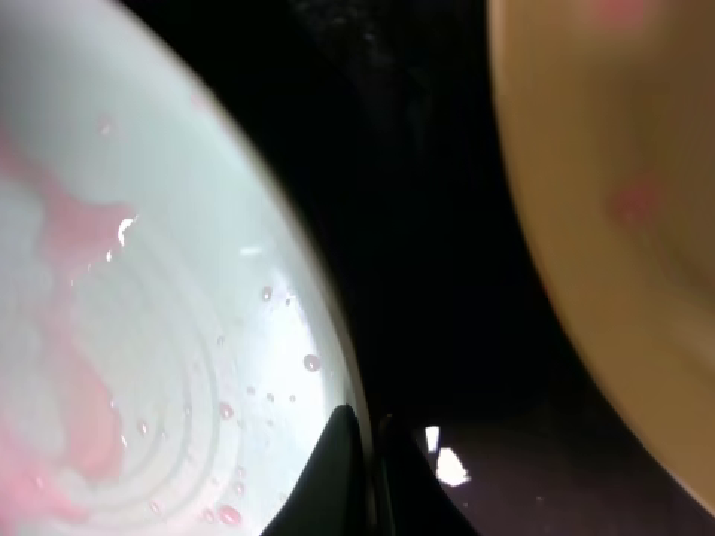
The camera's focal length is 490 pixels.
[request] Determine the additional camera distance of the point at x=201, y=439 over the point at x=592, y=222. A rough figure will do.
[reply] 4cm
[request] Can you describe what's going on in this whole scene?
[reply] A close-up view shows parts of two rounded, dish-like objects, a white one on the left and a tan-orange one on the right, with a dark, glossy surface between them. The white one has pink smears and droplets on it, and the other has a couple of blurry pinkish spots. Dark, pointed gripper tips reach in from the bottom, right at the white one's rim.
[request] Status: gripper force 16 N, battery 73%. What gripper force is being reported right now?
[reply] 16 N
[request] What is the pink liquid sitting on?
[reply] The pink liquid is on the white, round dish-like surface at the left.
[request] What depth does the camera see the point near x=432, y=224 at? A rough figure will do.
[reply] 8cm
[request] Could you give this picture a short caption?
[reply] Two round dishes on a dark surface
